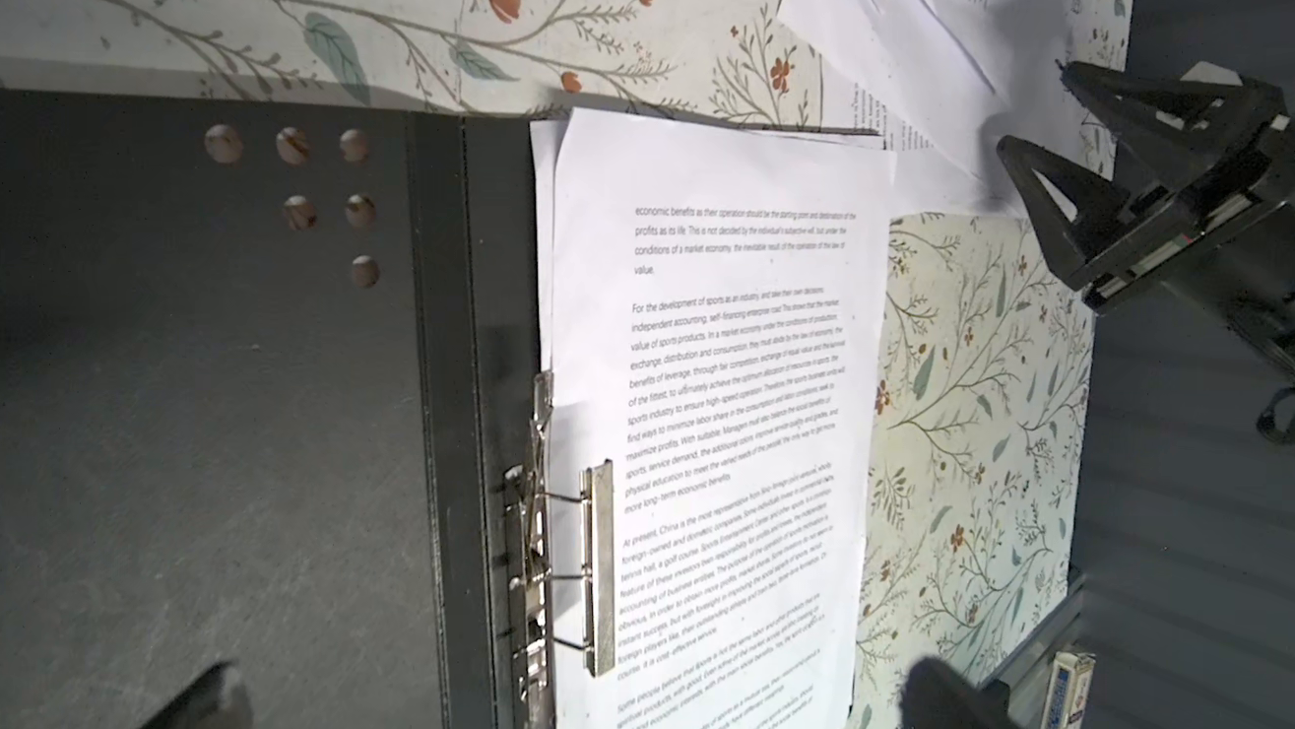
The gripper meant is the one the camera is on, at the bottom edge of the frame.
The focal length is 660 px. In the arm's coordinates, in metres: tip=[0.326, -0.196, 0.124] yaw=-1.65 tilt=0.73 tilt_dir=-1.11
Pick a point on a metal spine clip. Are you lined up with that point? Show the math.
Metal spine clip: pixel (530, 538)
Where the gripper would land, going straight down: (328, 490)
Offset right in the image ≈ 0.064 m
Offset up in the image ≈ -0.029 m
Image right, in the arm's axes = (cos(yaw), sin(yaw)) = (cos(-1.65), sin(-1.65)) = (-0.079, -0.997)
Image up, in the arm's axes = (-sin(yaw), cos(yaw)) = (0.997, -0.079)
Move = offset right · image right + offset up · image up = 0.064 · (-0.079, -0.997) + (-0.029) · (0.997, -0.079) = (-0.034, -0.062) m
New position = tip + move = (0.326, -0.196) + (-0.034, -0.062) = (0.292, -0.258) m
Distance to move = √((-0.034)² + (-0.062)²) = 0.071 m
Lined up (within 0.02 m)? 0.071 ≥ 0.02, so no
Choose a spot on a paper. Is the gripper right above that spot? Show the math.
Paper: pixel (721, 234)
Where the gripper would land, going straight down: (328, 490)
Offset right in the image ≈ 0.153 m
Offset up in the image ≈ 0.063 m
Image right, in the arm's axes = (cos(yaw), sin(yaw)) = (cos(-1.65), sin(-1.65)) = (-0.079, -0.997)
Image up, in the arm's axes = (-sin(yaw), cos(yaw)) = (0.997, -0.079)
Move = offset right · image right + offset up · image up = 0.153 · (-0.079, -0.997) + 0.063 · (0.997, -0.079) = (0.051, -0.158) m
New position = tip + move = (0.326, -0.196) + (0.051, -0.158) = (0.377, -0.354) m
Distance to move = √(0.051² + (-0.158)²) = 0.166 m
Lined up (within 0.02 m)? 0.166 ≥ 0.02, so no
